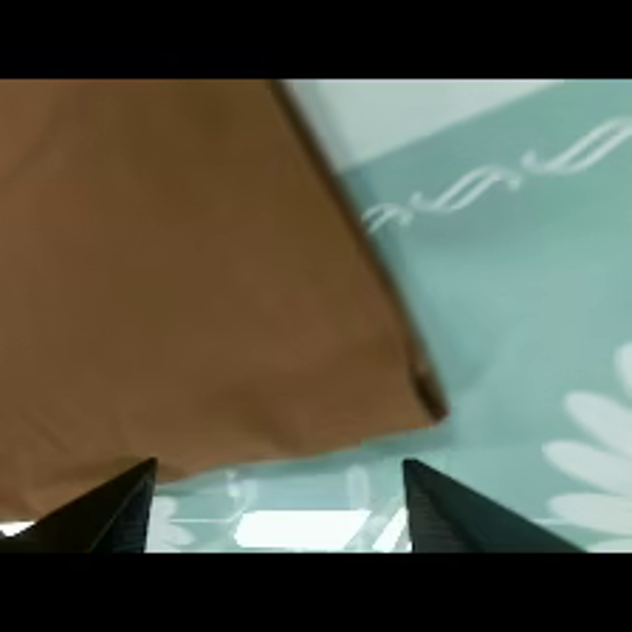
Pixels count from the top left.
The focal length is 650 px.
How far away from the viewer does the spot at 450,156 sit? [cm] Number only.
19.8

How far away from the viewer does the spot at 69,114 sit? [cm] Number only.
27.3

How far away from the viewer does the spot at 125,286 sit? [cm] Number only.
30.3

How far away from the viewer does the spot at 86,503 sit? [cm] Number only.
15.8

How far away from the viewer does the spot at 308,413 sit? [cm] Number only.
27.9

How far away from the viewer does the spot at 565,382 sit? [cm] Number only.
20.9

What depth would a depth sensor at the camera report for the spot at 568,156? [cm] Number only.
18.1

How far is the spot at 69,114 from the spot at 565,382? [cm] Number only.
22.1

